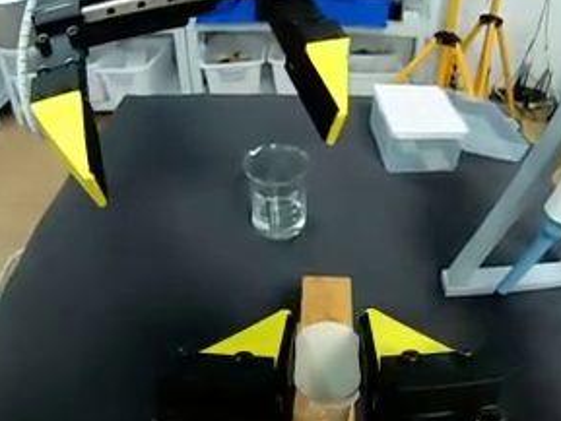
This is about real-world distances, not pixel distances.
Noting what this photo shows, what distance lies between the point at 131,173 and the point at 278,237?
23.6cm

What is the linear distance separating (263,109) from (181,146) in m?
0.153

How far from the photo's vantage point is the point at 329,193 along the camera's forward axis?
495mm

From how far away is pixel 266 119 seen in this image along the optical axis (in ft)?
2.058

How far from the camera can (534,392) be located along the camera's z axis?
0.285 metres

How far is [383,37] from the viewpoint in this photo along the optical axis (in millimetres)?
2045

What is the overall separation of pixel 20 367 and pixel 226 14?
1.612 metres

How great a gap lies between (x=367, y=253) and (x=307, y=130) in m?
0.245

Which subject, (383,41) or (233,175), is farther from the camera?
(383,41)

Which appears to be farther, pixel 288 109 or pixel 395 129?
pixel 288 109

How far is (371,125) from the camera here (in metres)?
0.586

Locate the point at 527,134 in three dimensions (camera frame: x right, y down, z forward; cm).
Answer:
(136.6, -40.2, 195.7)

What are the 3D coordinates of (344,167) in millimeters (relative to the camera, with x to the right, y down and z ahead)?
(83, -56, 529)

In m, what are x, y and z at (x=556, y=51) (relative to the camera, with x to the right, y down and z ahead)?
(1.765, -1.004, 2.059)

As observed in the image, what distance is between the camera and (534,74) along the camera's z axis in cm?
218.9

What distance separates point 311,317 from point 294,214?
163 mm

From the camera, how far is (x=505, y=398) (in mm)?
287

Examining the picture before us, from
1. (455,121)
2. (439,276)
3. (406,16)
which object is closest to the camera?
(439,276)

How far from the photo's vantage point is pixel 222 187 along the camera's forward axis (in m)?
0.509

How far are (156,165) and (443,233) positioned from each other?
0.381 metres

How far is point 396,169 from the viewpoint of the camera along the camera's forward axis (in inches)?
20.36

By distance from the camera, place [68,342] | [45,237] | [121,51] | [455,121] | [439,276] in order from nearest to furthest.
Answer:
[68,342], [439,276], [45,237], [455,121], [121,51]

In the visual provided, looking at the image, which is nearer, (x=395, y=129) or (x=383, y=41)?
(x=395, y=129)
